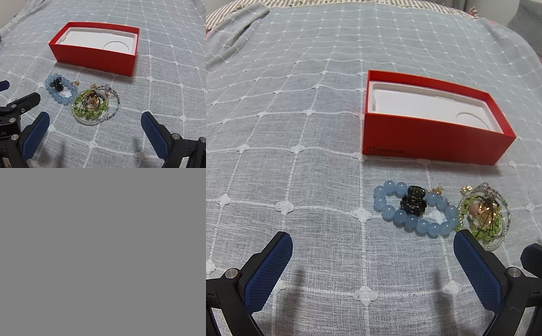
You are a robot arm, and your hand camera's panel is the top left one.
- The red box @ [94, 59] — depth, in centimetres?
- Measured from the camera, the red box @ [94, 59] is 21.2 centimetres away.
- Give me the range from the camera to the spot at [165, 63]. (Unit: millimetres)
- The spot at [165, 63] appears at a camera distance of 232 millimetres.
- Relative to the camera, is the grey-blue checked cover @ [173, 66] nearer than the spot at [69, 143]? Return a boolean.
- false
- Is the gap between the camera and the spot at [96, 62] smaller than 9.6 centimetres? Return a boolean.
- false
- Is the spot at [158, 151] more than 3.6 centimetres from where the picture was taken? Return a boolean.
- true
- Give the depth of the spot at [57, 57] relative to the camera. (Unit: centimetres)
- The camera sees the spot at [57, 57] at a depth of 24.5 centimetres.
